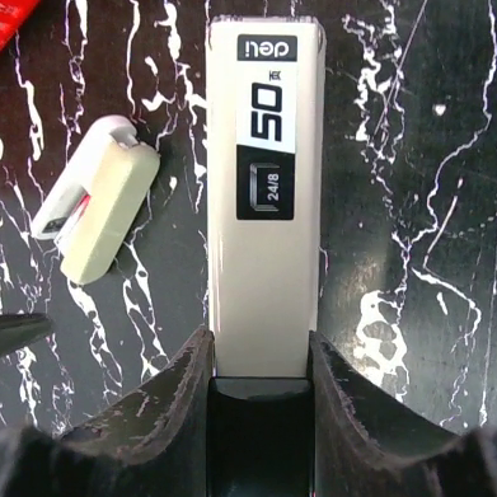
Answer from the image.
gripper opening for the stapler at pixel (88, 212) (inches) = 2.0
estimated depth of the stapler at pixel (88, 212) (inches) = 11.7
